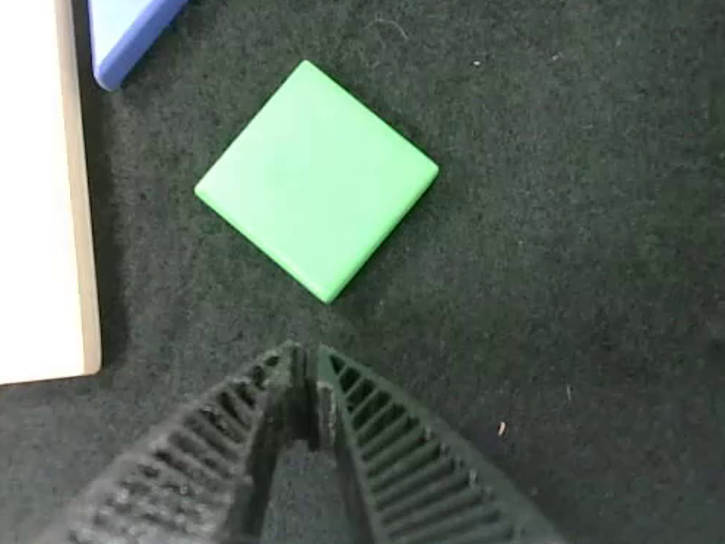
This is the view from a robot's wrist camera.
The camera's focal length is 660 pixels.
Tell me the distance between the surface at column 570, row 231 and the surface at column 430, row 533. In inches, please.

My estimate is 3.1 in.

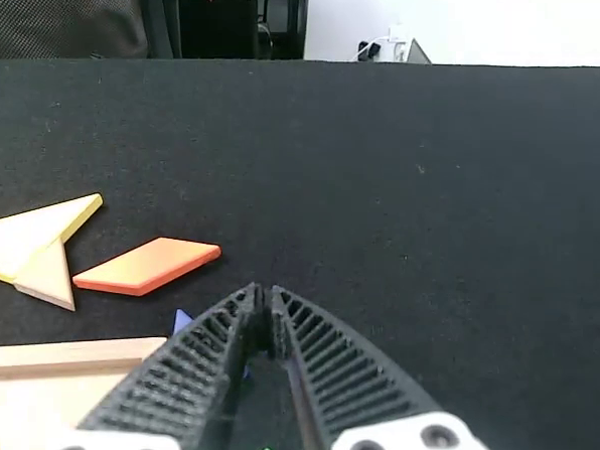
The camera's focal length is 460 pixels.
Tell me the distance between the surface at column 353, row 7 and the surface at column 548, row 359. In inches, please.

My estimate is 44.5 in.

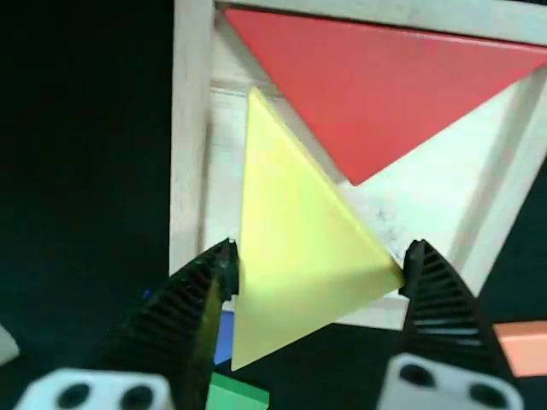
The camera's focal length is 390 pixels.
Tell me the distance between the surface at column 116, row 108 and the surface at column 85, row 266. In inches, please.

My estimate is 2.8 in.

